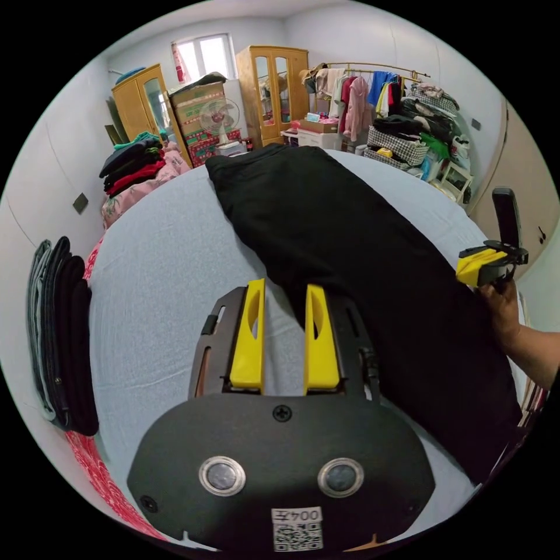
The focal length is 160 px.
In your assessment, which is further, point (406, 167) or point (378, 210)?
point (406, 167)

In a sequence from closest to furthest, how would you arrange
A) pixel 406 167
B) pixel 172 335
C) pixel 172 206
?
pixel 172 335, pixel 172 206, pixel 406 167

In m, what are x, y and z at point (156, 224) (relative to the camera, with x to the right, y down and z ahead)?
(-0.300, -0.145, 0.307)

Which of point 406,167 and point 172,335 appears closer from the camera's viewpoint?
point 172,335

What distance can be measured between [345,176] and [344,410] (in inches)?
16.12

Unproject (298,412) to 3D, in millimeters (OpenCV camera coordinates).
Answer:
(6, 44, 46)

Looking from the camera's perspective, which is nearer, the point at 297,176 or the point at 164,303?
the point at 164,303

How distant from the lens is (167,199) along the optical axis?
36.2 centimetres

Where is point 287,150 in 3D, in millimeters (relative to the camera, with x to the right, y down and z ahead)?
(18, -398, 388)

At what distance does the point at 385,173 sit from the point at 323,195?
0.309 metres

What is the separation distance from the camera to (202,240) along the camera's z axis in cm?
26.0

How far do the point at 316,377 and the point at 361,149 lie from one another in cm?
183.7

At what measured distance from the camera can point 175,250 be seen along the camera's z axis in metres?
0.256

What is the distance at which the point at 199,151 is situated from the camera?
185.5 cm

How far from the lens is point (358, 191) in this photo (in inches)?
10.98

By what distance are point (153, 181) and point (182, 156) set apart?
1.748 meters

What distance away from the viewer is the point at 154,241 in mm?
276

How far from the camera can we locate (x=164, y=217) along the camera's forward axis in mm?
315

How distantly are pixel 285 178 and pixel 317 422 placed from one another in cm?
37.3

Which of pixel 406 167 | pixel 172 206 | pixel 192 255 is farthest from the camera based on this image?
pixel 406 167

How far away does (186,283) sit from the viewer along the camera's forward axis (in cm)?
22.1

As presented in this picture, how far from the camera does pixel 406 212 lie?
0.895 ft

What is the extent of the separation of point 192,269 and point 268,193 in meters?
0.188
